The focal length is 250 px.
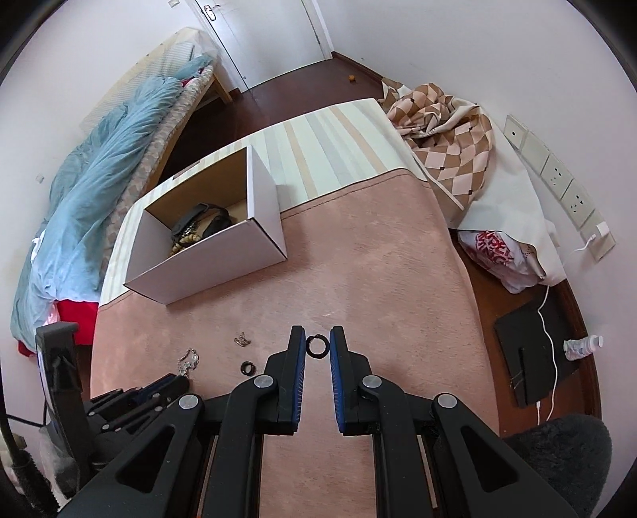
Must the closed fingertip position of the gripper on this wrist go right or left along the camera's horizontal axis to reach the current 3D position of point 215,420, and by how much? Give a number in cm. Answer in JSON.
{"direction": "left", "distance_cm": 3.3}

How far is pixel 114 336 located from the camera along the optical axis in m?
0.288

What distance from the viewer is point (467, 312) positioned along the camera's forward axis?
17.2 cm

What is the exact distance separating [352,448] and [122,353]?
33.8cm

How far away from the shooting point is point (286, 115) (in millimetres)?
1289

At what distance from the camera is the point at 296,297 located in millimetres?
224

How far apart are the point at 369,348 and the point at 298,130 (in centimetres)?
34.0

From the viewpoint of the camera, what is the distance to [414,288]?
195mm

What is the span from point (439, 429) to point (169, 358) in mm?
283

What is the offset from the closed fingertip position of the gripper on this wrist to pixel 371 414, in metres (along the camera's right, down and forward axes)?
(0.017, 0.009, -0.062)

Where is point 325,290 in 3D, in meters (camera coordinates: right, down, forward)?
(0.008, 0.017, 0.219)

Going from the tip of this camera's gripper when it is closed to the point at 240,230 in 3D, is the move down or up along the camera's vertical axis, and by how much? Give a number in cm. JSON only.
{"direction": "up", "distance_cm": 6.9}

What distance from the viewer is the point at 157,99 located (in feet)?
2.346

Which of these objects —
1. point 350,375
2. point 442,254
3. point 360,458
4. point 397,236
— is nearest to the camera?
point 350,375

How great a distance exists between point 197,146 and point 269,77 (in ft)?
3.489

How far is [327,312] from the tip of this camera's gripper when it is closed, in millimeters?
80

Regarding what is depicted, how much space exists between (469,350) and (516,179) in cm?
60.4

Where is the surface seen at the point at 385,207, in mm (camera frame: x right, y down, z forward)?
(70, -64, 238)

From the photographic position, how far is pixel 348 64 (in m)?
1.487

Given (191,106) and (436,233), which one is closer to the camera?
(436,233)

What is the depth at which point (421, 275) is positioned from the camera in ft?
0.648

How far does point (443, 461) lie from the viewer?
46 millimetres

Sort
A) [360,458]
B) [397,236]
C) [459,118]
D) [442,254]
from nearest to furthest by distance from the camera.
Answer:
[360,458] < [442,254] < [397,236] < [459,118]

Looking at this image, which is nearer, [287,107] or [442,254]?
[442,254]

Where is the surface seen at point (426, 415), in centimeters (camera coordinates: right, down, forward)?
(3.6, 4.7, 6.4)

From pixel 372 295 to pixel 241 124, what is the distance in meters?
1.702

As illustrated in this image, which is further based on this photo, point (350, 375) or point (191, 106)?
point (191, 106)
